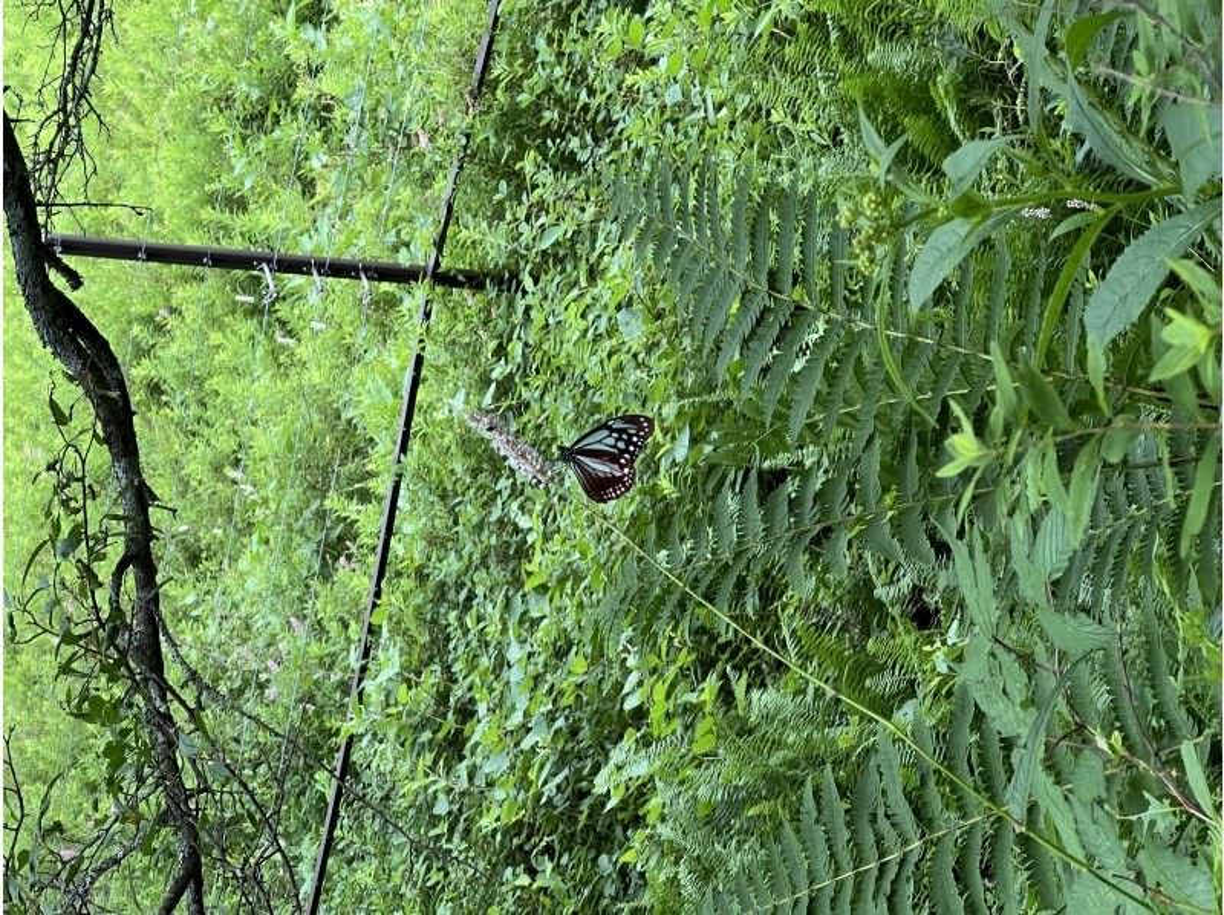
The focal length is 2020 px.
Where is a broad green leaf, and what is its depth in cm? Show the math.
Pixel: (1033, 750)
Edge pixels: (1012, 814), (1080, 655)
Size in the image = sqrt((1080 - 1012)^2 + (814 - 655)^2) = 173 px
Actual size: about 8.5 cm
Depth = focal length * actual size / size in the image = 2020 * 8.5 / 173 = 99.2 cm
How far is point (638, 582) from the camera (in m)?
1.217
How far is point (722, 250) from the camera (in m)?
1.174
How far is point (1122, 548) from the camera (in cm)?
107.2
